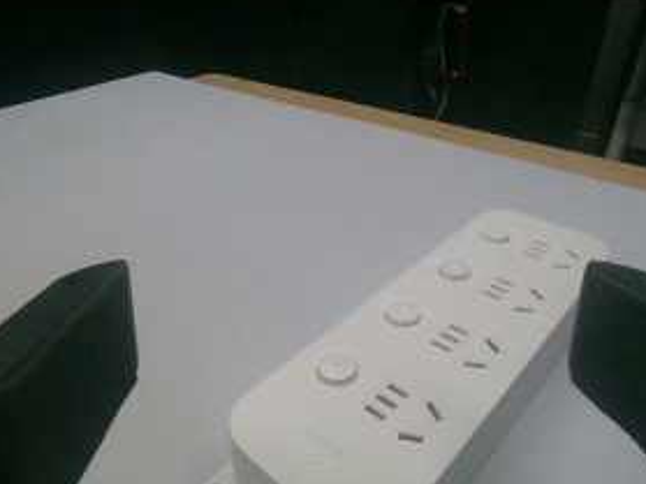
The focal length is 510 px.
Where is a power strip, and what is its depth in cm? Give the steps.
Location: (420, 364)
Opposite edges: (356, 311), (477, 469)
Size in the image = √((477 − 356)² + (469 − 311)²) = 199 px
True size ≈ 7.3 cm
Depth = focal length × true size ÷ size in the image = 510 × 7.3 ÷ 199 = 18.7 cm
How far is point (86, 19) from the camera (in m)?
0.830
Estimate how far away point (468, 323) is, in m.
0.204
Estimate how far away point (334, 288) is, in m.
0.281
